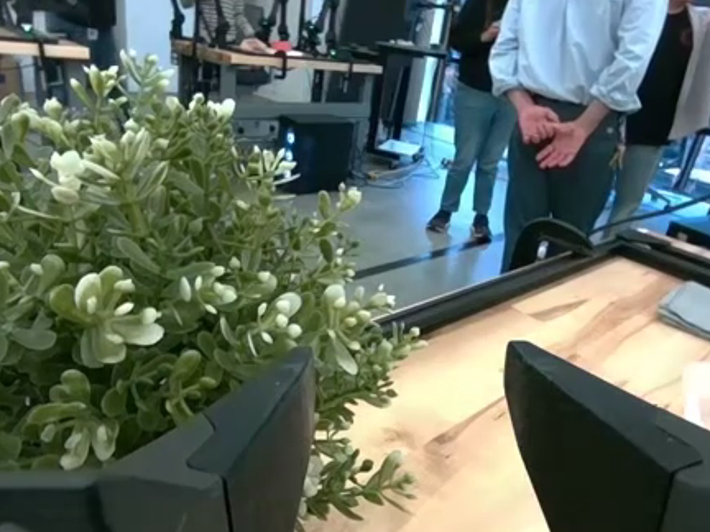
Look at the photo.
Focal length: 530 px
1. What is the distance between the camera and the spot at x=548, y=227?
71.2 centimetres
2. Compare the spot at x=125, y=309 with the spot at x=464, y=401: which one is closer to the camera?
The spot at x=125, y=309
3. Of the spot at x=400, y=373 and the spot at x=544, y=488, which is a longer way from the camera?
The spot at x=400, y=373
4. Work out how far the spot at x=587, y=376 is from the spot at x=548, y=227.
66.8 centimetres
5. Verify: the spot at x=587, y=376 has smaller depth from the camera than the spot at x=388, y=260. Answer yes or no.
Yes
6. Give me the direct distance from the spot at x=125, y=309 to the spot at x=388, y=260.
263.0 centimetres
